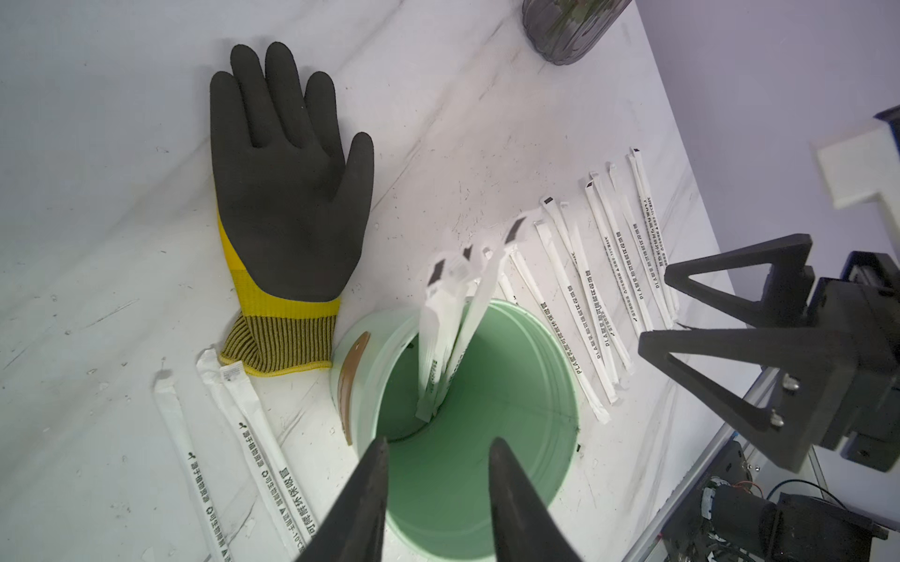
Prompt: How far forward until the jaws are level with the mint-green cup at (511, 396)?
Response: Looking down the gripper's axis, the fingertips are behind the mint-green cup at (511, 396) by 0.092 m.

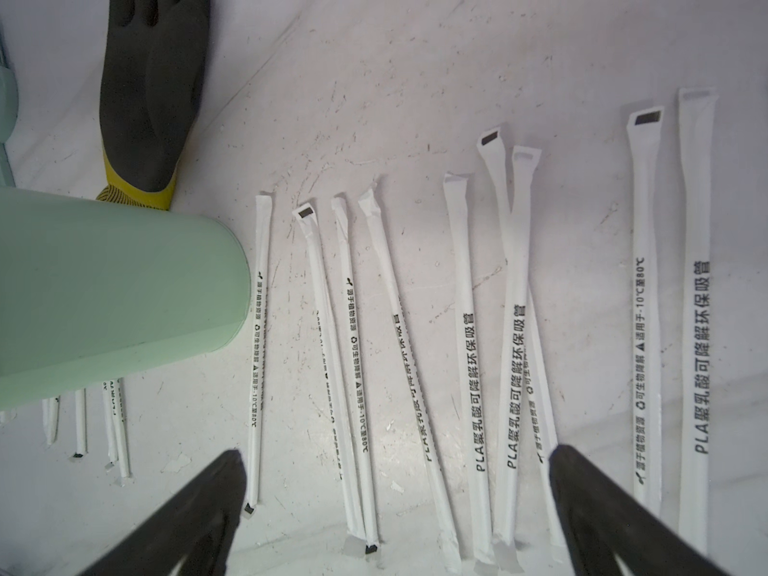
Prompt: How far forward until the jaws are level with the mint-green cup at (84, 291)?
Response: Looking down the gripper's axis, the fingertips are behind the mint-green cup at (84, 291) by 0.071 m.

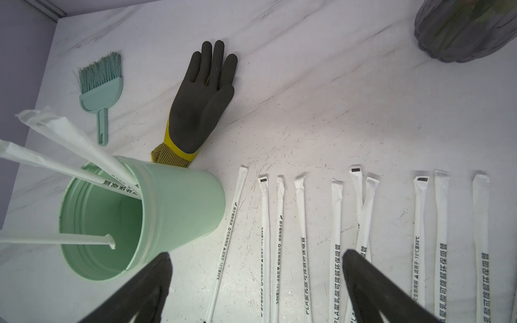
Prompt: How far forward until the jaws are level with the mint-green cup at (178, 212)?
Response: Looking down the gripper's axis, the fingertips are behind the mint-green cup at (178, 212) by 0.082 m.

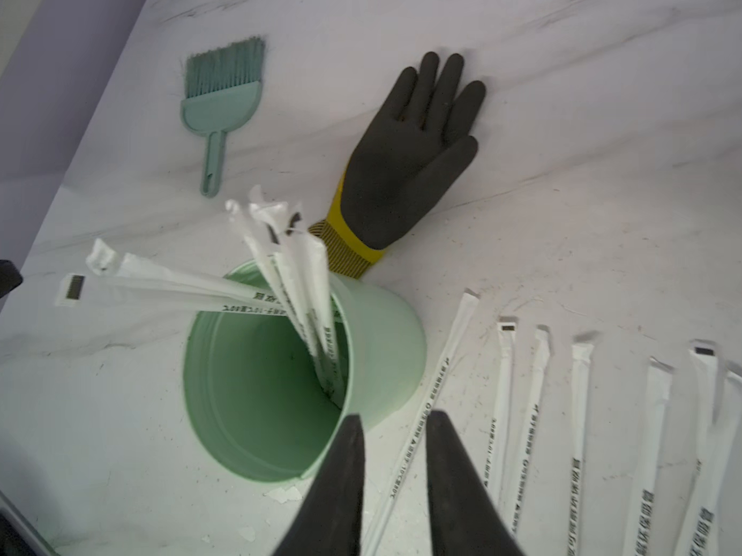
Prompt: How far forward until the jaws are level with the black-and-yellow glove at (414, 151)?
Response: Looking down the gripper's axis, the fingertips are behind the black-and-yellow glove at (414, 151) by 0.272 m.

